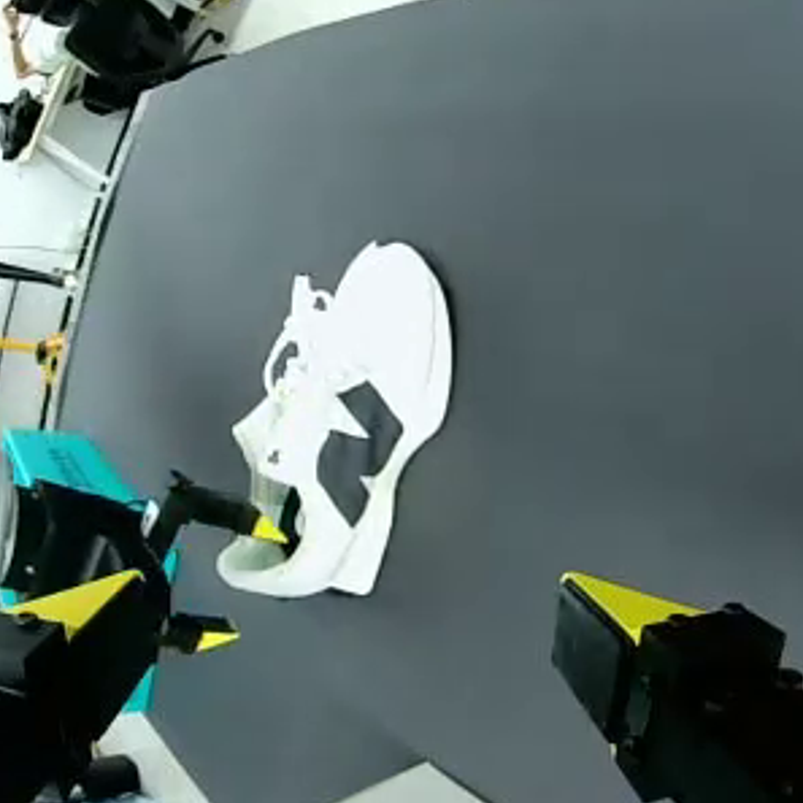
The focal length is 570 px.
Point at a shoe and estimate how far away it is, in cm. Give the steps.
Pixel: (355, 401)
Opposite edges: (269, 592), (411, 250)
Apparent size = √((411 - 269)² + (592 - 250)²) = 370 px
True size ≈ 29.0 cm
Depth = focal length × true size / apparent size = 570 × 29.0 / 370 = 44.7 cm
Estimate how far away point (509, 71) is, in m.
0.434
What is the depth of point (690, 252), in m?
0.316
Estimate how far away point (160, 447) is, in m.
0.729
